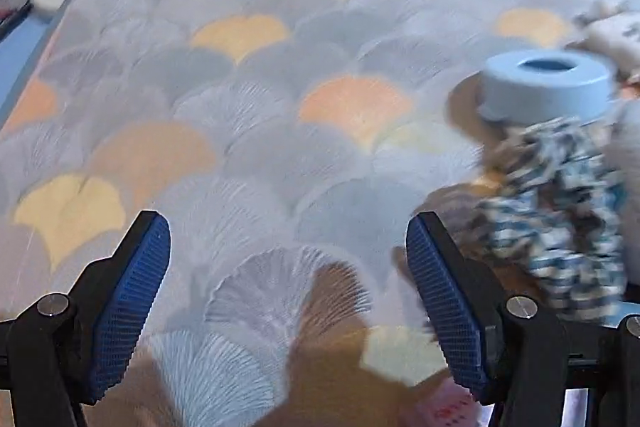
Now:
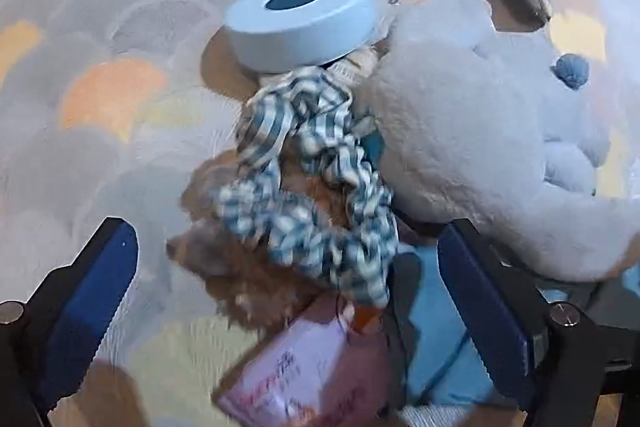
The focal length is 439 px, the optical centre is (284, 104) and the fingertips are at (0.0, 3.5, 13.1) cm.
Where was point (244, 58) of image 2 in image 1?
[492, 106]
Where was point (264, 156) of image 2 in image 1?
[535, 180]
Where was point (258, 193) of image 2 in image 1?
[523, 209]
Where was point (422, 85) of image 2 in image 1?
out of view
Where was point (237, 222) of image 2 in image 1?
[500, 230]
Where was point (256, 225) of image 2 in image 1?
[517, 236]
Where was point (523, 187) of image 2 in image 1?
out of view
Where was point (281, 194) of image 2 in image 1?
[542, 215]
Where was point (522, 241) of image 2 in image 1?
out of view
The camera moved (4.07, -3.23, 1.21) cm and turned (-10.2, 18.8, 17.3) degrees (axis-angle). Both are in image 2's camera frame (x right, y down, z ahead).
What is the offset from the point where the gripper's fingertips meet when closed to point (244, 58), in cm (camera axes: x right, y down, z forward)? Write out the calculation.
In image 1: (492, 106)
Lens distortion: too large to triangulate
Depth ≈ 18.4 cm
Right of the camera = (x - centre x) * depth / focal length = (244 - 284) * 18.4 / 439 = -1.7 cm
Down from the camera = (y - centre y) * depth / focal length = (58 - 104) * 18.4 / 439 = -1.9 cm
Offset = (right, down, depth) - fingertips = (-1.7, -1.9, 18.4) - (0.0, 3.5, 13.1) = (-1.7, -5.4, 5.3) cm
If I closed now, would that point be between the fingertips? no
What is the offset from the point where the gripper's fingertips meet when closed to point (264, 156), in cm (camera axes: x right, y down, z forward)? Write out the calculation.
In image 1: (535, 180)
Lens distortion: noticeable, but triangulation still works here
With the camera's turn undone = (535, 180) rotated by (10.2, -18.8, -17.3) degrees = (369, 49)
Disparity in y = 49 - 156 = -107 px
Pixels from centre = 49 - 104 = -55 px
Depth = (focal length * move down - pixels from centre * move ahead) / disparity = (439 * (-3.23) - (-55) * 1.21) / (-107) = (-1417.97 - (-66.55)) / (-107) = -1351.42 / (-107) = 12.6 cm
Right of the camera = (x - centre x) * depth / focal length = (264 - 284) * 12.6 / 439 = -0.6 cm
Down from the camera = (y - centre y) * depth / focal length = (156 - 104) * 12.6 / 439 = 1.5 cm
Offset = (right, down, depth) - fingertips = (-0.6, 1.5, 12.6) - (0.0, 3.5, 13.1) = (-0.6, -2.0, -0.5) cm
If I closed now, would that point be between the fingertips? no
